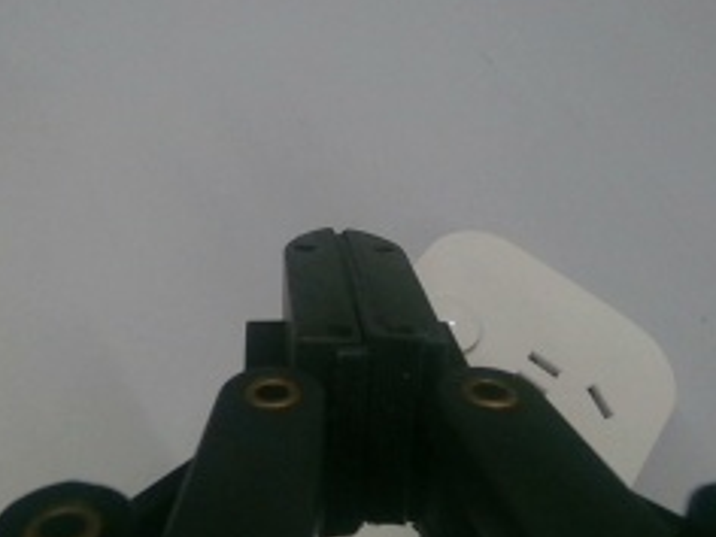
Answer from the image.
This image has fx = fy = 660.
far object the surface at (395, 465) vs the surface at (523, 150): the surface at (523, 150)
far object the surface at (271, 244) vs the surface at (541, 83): the surface at (541, 83)
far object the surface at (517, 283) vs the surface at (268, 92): the surface at (268, 92)
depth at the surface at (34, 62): 22.7 cm
